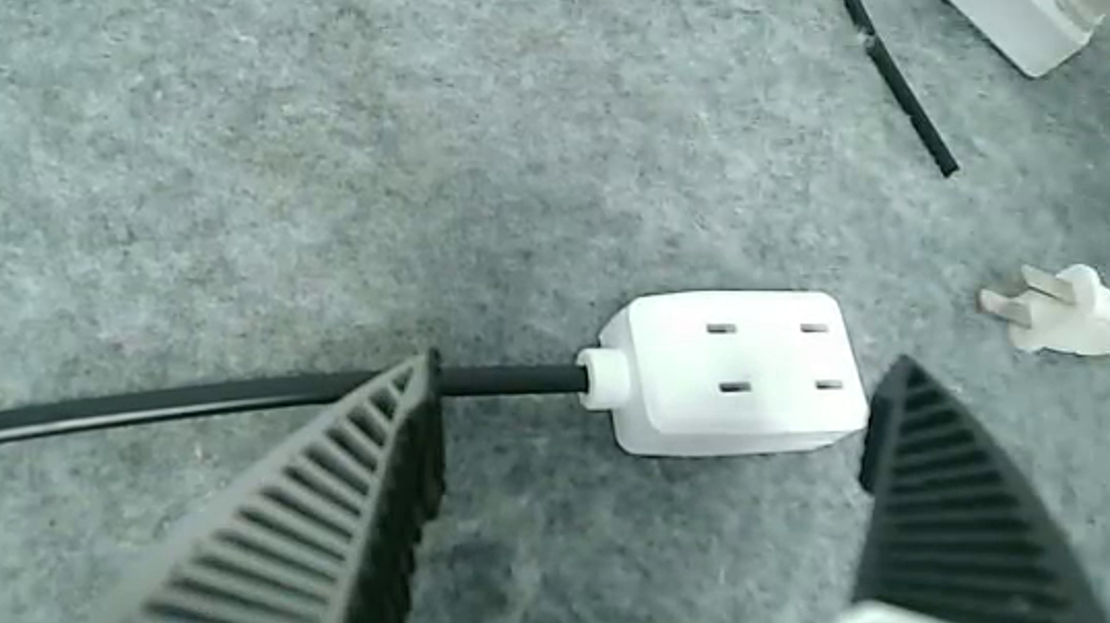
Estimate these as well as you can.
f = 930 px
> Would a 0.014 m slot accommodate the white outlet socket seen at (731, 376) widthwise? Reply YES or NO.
NO
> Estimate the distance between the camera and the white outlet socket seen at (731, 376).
0.178 m from the camera.
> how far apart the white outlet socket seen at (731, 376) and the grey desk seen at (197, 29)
0.132 m
